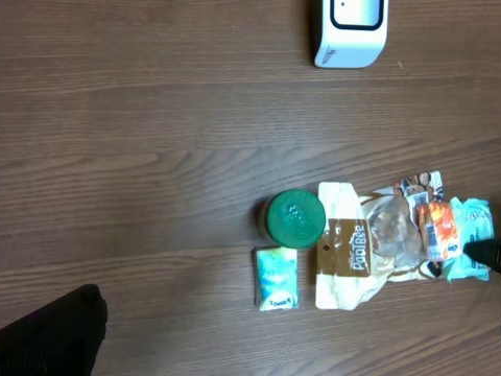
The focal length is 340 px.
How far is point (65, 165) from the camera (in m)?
0.400
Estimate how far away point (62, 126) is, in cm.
40.4
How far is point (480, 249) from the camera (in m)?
0.458
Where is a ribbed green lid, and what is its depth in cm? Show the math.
Pixel: (294, 214)
Endpoints: (265, 218), (325, 218)
Size in pixels = 325 - 265 = 60 px
Actual size ≈ 6.6 cm
Distance from the camera = focal length × actual size / size in pixels = 340 × 6.6 / 60 = 37.4 cm
